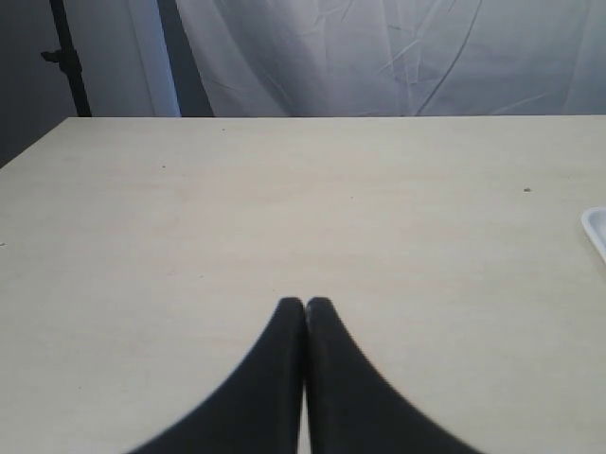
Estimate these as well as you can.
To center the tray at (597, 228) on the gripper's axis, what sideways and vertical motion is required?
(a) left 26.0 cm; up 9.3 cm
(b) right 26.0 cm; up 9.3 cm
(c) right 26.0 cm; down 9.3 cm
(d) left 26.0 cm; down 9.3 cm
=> c
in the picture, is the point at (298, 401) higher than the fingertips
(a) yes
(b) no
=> b
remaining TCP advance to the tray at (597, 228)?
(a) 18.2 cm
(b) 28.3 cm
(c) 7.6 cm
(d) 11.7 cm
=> b
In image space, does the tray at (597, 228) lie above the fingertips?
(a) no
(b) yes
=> b
